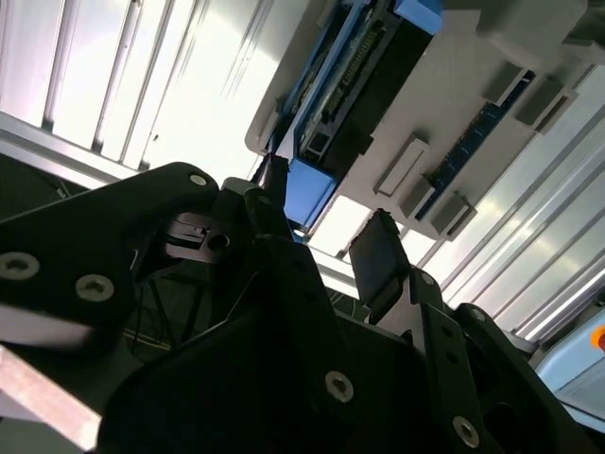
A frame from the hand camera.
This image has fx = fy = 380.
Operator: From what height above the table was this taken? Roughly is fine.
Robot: 303 mm
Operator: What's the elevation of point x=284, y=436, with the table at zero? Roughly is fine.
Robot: 268 mm
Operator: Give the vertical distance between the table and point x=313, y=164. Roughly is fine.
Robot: 155 mm
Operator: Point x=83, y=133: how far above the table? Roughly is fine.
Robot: 0 mm
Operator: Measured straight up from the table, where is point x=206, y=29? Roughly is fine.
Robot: 0 mm
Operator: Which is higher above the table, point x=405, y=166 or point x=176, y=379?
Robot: Point x=176, y=379
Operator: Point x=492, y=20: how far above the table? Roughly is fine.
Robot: 140 mm
